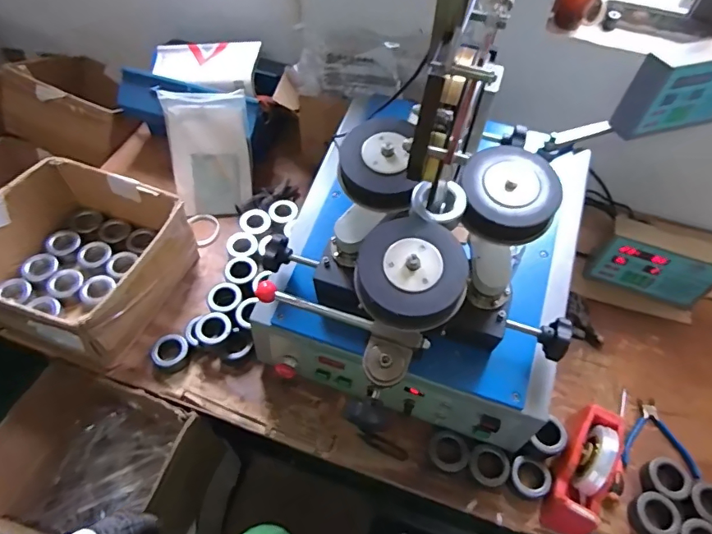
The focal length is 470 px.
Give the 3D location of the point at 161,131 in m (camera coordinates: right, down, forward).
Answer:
(-0.504, -0.352, 1.215)

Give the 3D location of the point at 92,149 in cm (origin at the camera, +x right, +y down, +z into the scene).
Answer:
(-68.7, -30.7, 122.1)

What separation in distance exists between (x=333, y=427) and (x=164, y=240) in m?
0.468

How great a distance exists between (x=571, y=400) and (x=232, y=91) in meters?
0.946

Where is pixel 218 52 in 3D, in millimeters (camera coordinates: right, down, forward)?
(-331, -515, 1128)

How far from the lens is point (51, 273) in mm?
955

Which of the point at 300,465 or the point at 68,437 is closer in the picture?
the point at 68,437

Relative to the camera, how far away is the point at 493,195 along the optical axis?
63.0 centimetres

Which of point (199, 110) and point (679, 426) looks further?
point (199, 110)

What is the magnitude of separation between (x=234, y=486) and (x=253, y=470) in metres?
0.064

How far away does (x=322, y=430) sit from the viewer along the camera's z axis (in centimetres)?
86.5

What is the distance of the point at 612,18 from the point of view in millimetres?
953

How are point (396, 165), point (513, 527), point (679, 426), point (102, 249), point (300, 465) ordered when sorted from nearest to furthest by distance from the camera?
point (396, 165)
point (513, 527)
point (679, 426)
point (102, 249)
point (300, 465)

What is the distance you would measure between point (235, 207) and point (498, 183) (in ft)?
2.205

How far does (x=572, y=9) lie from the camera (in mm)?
933

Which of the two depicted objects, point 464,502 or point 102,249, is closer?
point 464,502

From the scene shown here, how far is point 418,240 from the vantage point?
0.581 m

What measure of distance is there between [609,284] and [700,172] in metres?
0.324

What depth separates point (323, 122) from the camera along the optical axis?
1110mm

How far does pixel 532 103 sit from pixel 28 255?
3.694ft

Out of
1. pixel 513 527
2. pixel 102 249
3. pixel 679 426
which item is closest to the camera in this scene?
pixel 513 527

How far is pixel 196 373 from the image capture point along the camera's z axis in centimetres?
90.3

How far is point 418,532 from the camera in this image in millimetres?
1308
